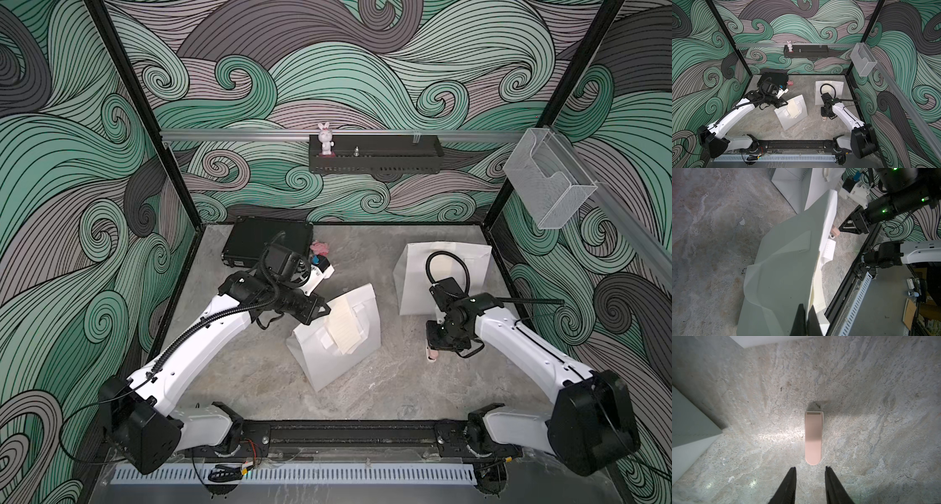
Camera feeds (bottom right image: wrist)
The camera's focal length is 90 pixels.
[request] Tell me the gap between the fingertips and the stapler at [813, 438]. Report lengths in millimeters.
[reply] approx. 39 mm
